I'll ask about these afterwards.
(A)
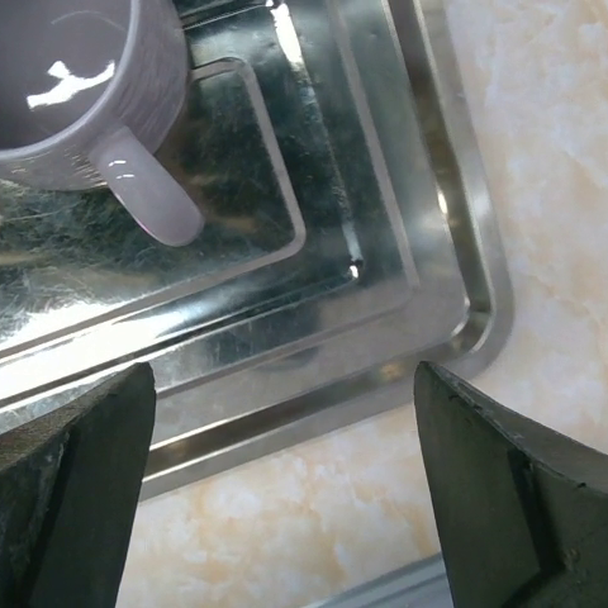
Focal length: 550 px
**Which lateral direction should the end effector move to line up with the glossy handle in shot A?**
left

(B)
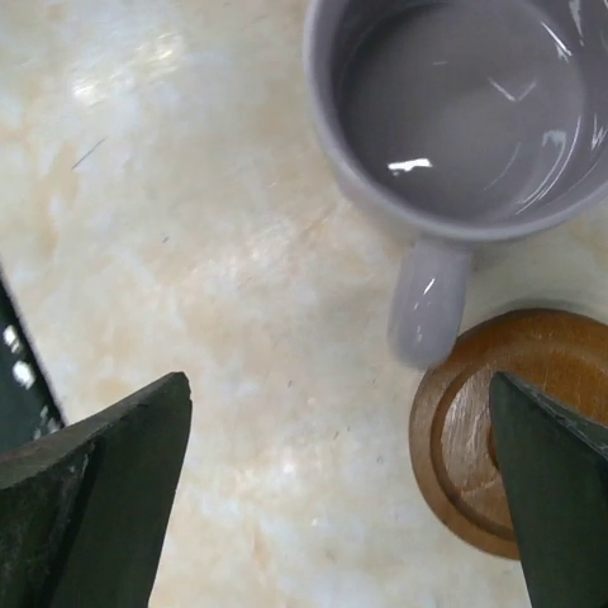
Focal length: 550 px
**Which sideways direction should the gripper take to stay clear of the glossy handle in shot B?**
left

